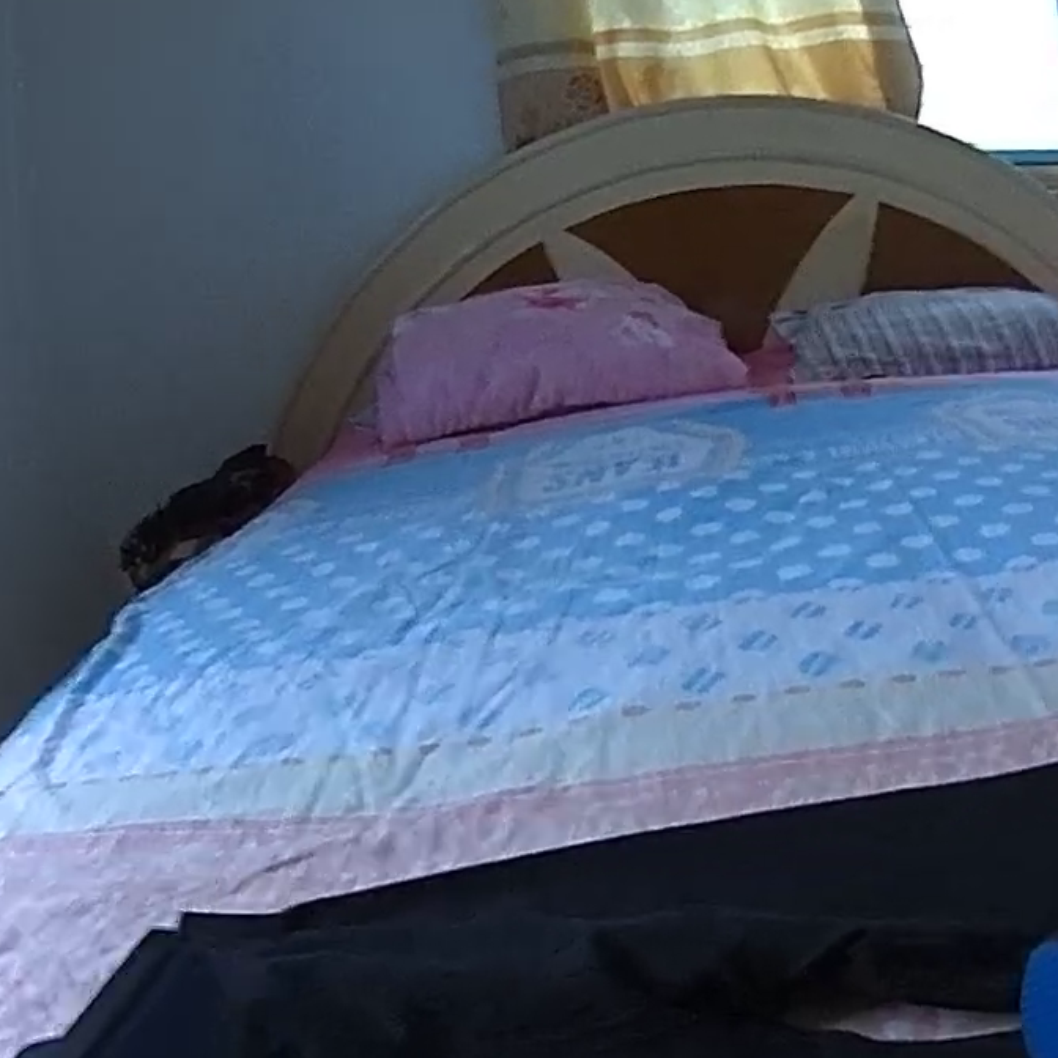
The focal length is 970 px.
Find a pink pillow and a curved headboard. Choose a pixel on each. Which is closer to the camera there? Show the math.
Pink pillow: pixel (534, 351), depth ~ 148.2 cm
Curved headboard: pixel (753, 208), depth ~ 175.1 cm
Compare the depths: 148.2 < 175.1
Closer to the camera: pink pillow
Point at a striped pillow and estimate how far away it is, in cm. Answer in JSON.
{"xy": [884, 329], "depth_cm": 157.8}
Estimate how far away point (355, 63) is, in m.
1.683
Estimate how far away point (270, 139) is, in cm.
174.4
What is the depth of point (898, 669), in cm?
59.1
